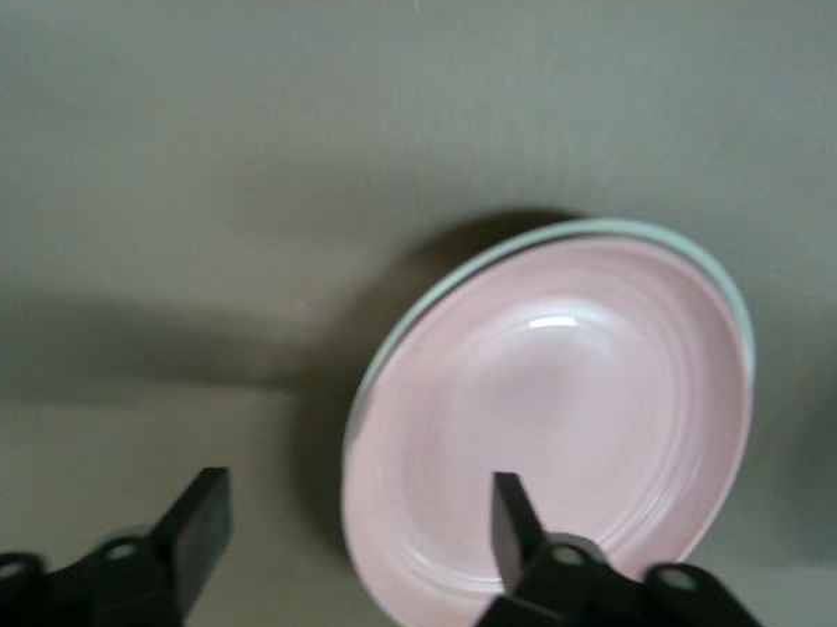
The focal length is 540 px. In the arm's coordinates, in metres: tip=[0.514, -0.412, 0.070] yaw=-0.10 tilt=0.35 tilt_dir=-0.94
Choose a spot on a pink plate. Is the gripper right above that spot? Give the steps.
Pink plate: pixel (558, 411)
Spot straight below the gripper: (330, 399)
Error right in the picture: about 0.095 m
Error up in the picture: about -0.010 m
Picture right, in the arm's axes = (cos(yaw), sin(yaw)) = (cos(-0.10), sin(-0.10)) = (0.995, -0.100)
Picture up, in the arm's axes = (-sin(yaw), cos(yaw)) = (0.100, 0.995)
Move = error right * picture right + error up * picture up = 0.095 * (0.995, -0.100) + (-0.010) * (0.100, 0.995) = (0.094, -0.019) m
Target = tip + move = (0.514, -0.412) + (0.094, -0.019) = (0.608, -0.431) m
Distance to move = sqrt(0.094^2 + (-0.019)^2) = 0.096 m
Lined up (within 0.02 m)? 0.096 >= 0.02, so no
